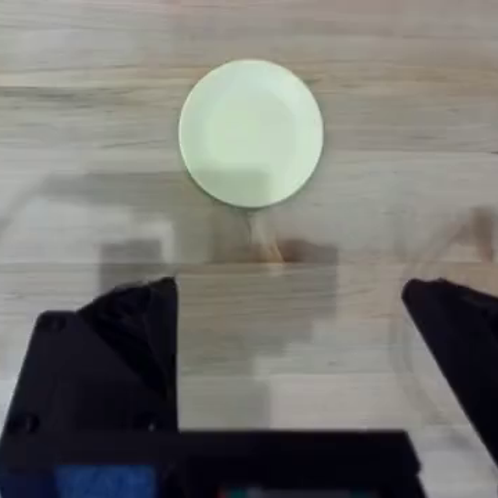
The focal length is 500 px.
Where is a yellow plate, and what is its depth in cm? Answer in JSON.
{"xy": [251, 123], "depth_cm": 40.4}
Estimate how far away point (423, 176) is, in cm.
41.6
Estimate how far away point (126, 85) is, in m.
0.398
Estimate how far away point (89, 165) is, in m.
0.399
